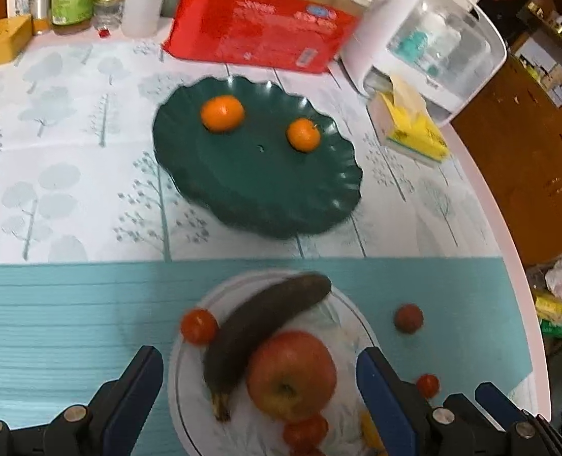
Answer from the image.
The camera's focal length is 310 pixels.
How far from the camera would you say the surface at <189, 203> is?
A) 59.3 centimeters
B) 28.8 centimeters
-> B)
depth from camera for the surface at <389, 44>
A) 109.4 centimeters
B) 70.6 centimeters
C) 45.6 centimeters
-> C)
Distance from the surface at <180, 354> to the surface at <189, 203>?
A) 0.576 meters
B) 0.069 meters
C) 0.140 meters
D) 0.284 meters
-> C)
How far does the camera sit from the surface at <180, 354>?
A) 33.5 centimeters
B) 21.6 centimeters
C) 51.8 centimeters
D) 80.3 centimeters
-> B)
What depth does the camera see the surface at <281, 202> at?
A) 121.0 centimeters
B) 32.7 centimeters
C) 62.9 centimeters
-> B)
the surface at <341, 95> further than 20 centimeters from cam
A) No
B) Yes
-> B)
